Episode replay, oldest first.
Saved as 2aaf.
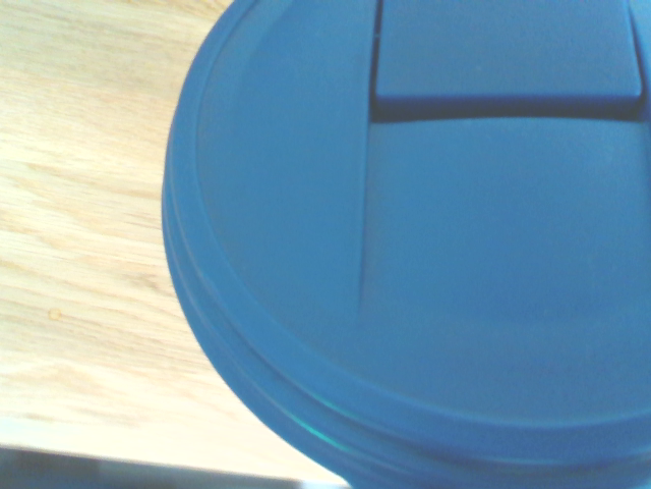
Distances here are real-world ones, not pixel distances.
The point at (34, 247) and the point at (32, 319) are 4 cm apart.
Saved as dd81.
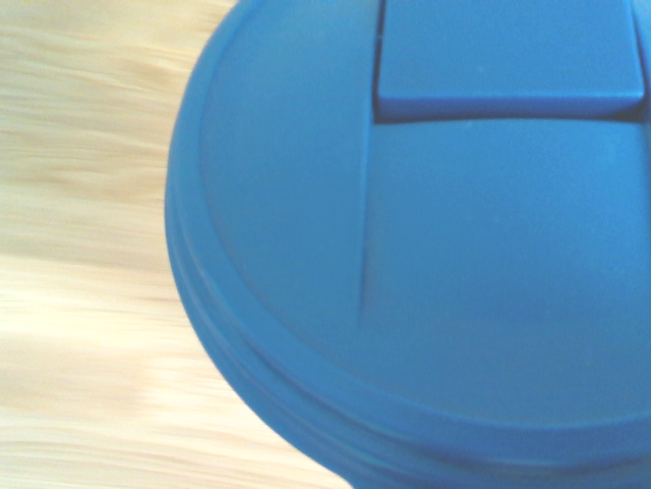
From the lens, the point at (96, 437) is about 38 cm away.
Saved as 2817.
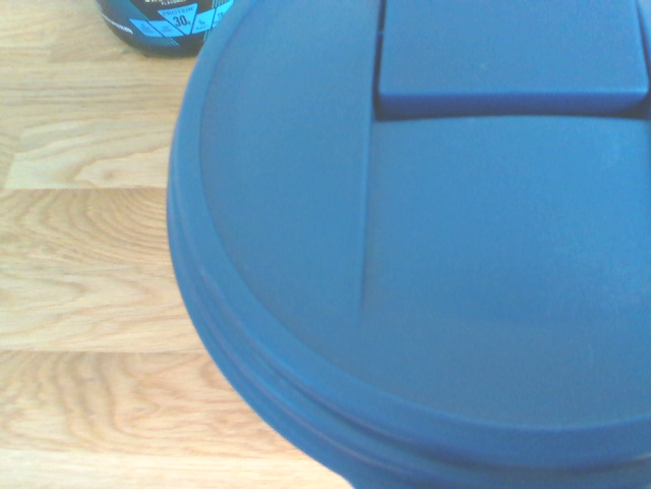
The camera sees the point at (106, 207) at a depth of 36 cm.
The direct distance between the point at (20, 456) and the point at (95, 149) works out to 18 cm.
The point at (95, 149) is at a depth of 38 cm.
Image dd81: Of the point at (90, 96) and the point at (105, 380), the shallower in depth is the point at (105, 380).
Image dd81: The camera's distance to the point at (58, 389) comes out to 39 cm.
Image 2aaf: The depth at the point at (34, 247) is 34 cm.
